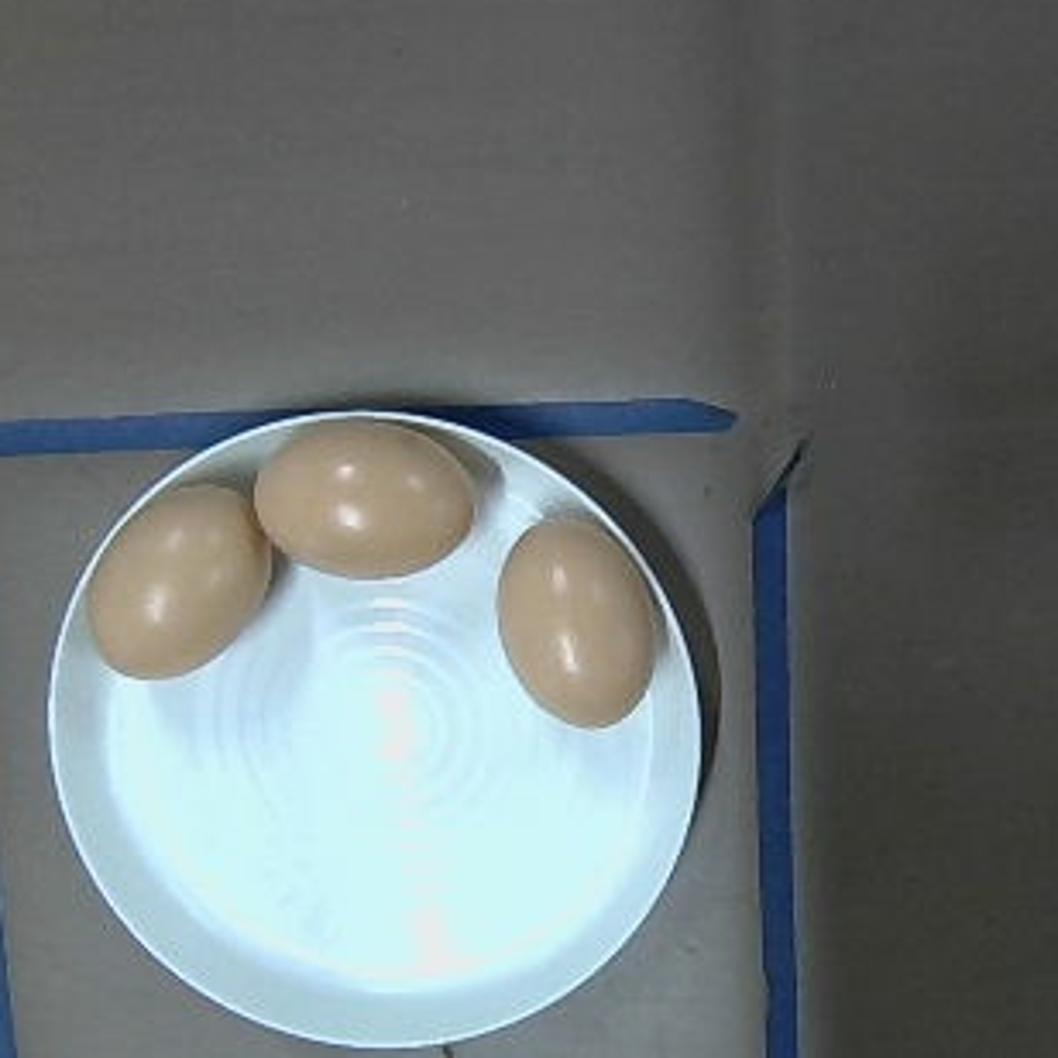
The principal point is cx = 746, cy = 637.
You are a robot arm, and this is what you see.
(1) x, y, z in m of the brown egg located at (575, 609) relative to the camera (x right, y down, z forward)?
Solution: (-0.046, -0.007, 0.426)
